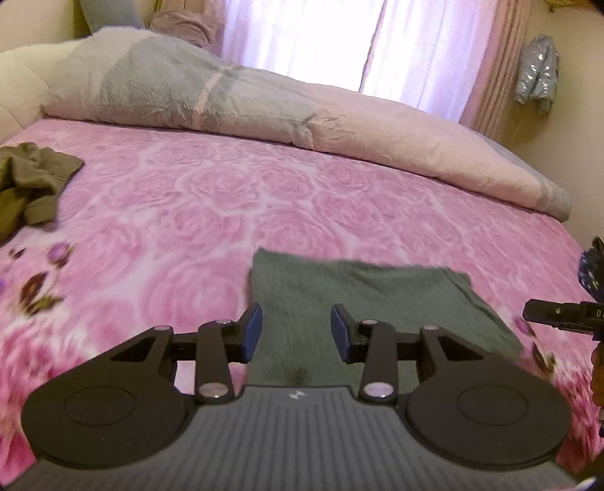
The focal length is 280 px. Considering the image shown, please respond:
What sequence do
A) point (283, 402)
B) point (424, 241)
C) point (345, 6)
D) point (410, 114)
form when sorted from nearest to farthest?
1. point (283, 402)
2. point (424, 241)
3. point (410, 114)
4. point (345, 6)

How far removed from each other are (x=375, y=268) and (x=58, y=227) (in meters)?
0.403

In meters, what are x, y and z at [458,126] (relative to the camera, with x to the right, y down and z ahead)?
(0.733, -0.531, 1.035)

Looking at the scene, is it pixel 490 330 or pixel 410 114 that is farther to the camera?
pixel 410 114

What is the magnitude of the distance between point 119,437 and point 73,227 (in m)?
0.351

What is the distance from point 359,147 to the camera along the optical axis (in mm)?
626

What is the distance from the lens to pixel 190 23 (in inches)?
43.86

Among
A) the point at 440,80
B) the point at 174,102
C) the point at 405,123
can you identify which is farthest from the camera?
the point at 440,80

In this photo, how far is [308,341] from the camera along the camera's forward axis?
0.708ft

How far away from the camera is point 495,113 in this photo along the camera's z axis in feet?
4.691

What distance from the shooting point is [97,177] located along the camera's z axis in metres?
0.374

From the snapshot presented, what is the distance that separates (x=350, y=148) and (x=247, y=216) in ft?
1.214

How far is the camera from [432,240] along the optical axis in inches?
17.27

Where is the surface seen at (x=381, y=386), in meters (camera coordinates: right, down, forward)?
(0.021, 0.036, 0.061)

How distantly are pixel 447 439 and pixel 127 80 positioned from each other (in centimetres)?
80.9

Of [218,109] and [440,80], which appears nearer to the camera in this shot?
[218,109]

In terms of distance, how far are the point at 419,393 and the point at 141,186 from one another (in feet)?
1.439

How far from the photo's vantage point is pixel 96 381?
0.173 ft

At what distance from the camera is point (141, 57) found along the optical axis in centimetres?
56.5

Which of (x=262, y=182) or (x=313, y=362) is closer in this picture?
(x=313, y=362)

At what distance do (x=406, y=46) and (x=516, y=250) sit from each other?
4.834 ft

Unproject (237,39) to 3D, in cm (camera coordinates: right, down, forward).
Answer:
(-34.6, -119.4, 129.0)

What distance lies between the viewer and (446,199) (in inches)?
23.47
